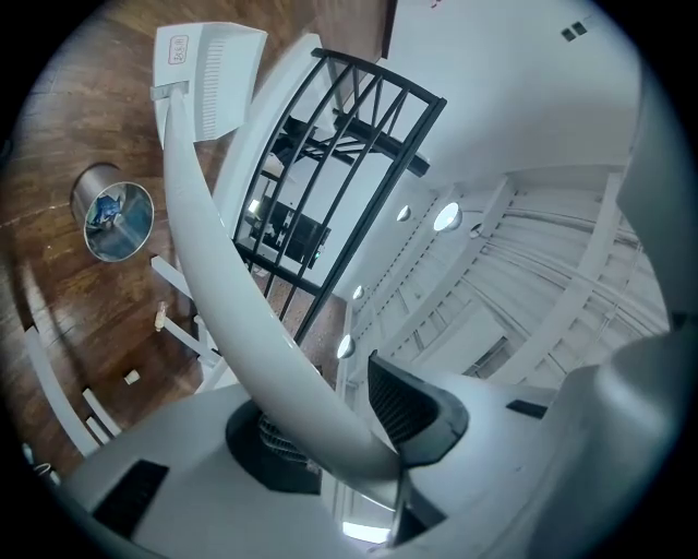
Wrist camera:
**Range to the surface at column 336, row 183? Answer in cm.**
Roughly 487.8cm.

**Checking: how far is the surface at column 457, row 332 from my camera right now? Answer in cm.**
Roughly 178.0cm.

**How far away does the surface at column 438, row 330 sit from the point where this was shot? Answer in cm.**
Roughly 249.5cm.

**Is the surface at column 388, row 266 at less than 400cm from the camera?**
Nope.

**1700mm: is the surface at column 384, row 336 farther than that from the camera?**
Yep.

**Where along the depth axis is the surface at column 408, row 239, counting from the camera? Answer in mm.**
Roughly 5525mm.

